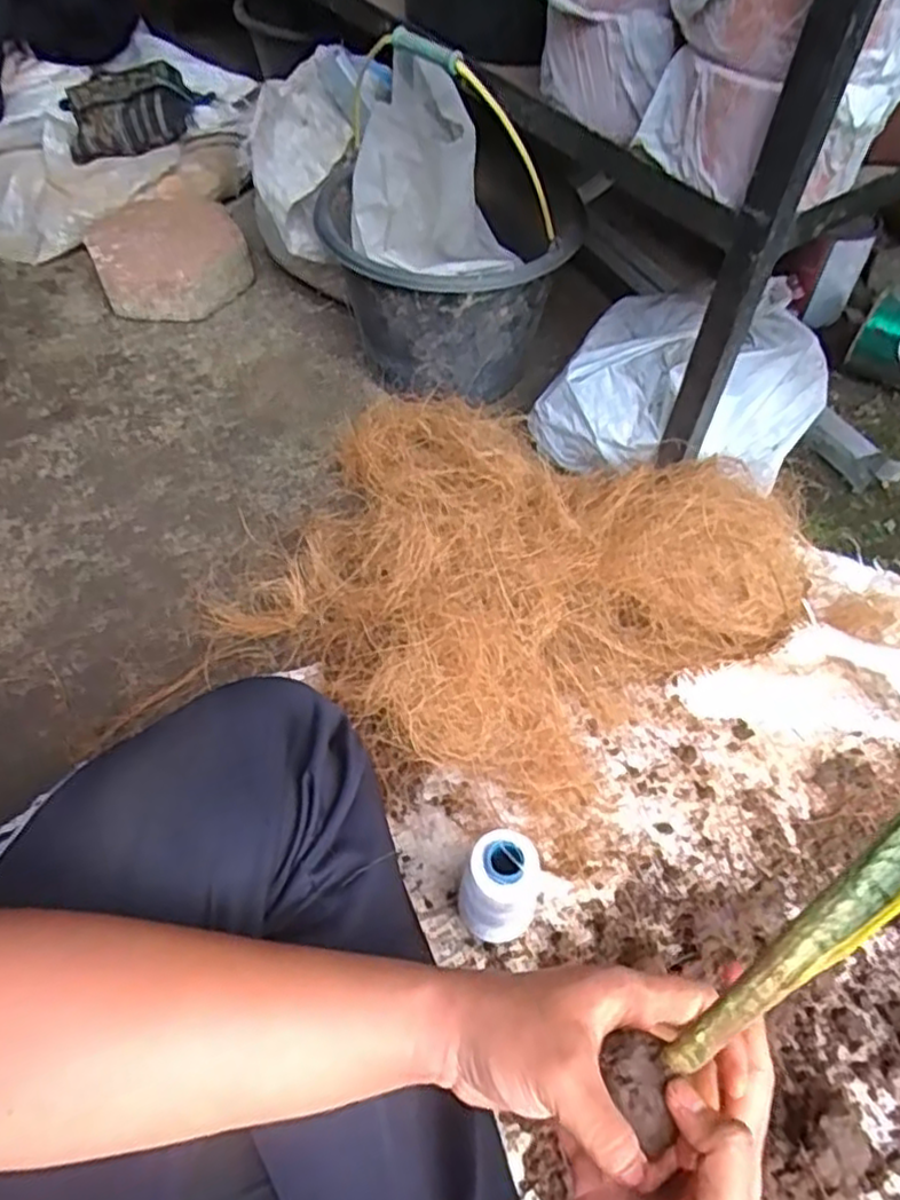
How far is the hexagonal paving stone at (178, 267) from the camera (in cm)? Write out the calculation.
Edge pixels: (91, 259), (252, 260)
True size: about 22.1 cm
Apparent size = sqrt((252 - 91)^2 + (260 - 259)^2) = 161 px
Focal length: about 750 px
Distance from the camera = focal length * true size / apparent size = 750 * 22.1 / 161 = 103.0 cm
